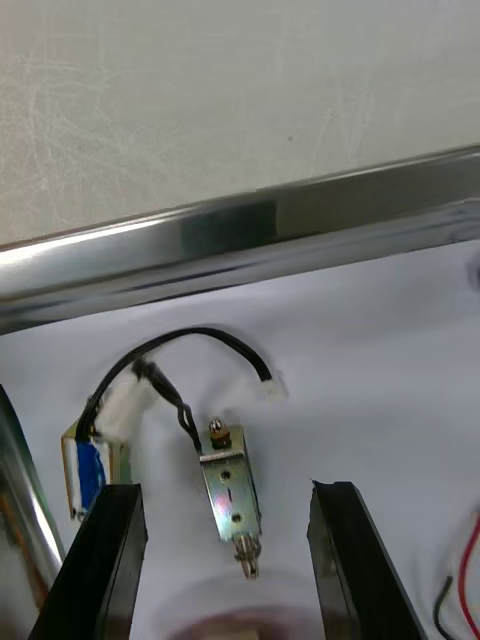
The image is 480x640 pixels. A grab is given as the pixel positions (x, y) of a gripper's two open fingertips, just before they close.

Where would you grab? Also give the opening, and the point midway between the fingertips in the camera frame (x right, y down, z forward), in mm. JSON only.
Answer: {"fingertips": [[184, 517], [292, 492]], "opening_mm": 37, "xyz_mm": [3, 65, 130]}

